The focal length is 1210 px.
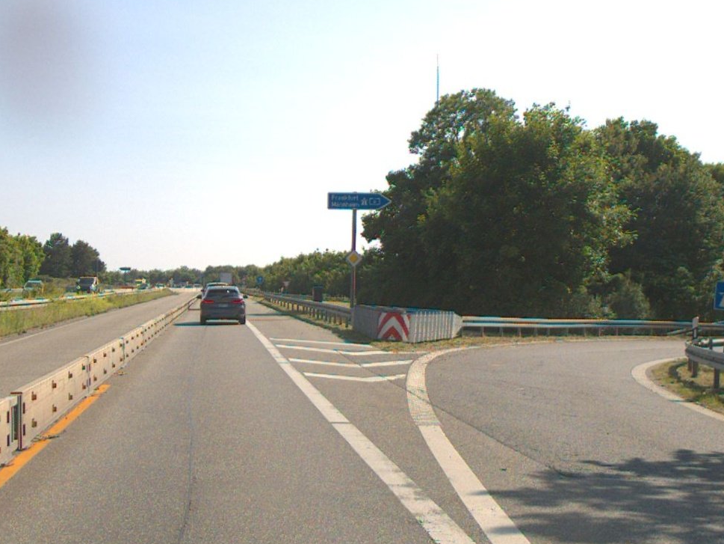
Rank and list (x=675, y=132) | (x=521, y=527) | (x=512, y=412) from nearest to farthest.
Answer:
(x=521, y=527)
(x=512, y=412)
(x=675, y=132)

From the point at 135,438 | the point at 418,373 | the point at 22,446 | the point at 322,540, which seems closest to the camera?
the point at 322,540

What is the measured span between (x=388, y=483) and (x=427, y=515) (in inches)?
52.5

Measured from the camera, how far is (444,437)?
42.1 ft

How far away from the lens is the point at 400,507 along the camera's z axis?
8641mm

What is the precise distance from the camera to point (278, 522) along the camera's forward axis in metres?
7.96

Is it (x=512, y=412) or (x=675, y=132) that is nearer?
(x=512, y=412)

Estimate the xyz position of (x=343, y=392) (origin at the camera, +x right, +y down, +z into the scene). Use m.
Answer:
(-0.29, 1.72, 18.04)

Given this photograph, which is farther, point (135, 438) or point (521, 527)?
point (135, 438)

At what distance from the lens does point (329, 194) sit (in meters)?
57.4

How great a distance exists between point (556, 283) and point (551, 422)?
145 ft

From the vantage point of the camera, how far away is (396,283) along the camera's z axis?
212 ft

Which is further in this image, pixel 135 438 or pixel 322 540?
pixel 135 438

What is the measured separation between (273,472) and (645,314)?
57.8 m

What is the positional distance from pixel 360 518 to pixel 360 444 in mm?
3697

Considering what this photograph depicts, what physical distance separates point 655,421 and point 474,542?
869cm

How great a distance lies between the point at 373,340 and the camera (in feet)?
106

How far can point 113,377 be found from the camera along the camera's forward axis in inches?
798

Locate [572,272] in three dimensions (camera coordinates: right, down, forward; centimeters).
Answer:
(1018, 3, 5988)

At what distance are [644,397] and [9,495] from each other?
13183 millimetres

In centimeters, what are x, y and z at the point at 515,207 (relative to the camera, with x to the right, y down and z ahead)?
(806, -324, 6474)

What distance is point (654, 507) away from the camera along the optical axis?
907 cm

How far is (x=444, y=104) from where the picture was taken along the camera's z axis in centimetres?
7233
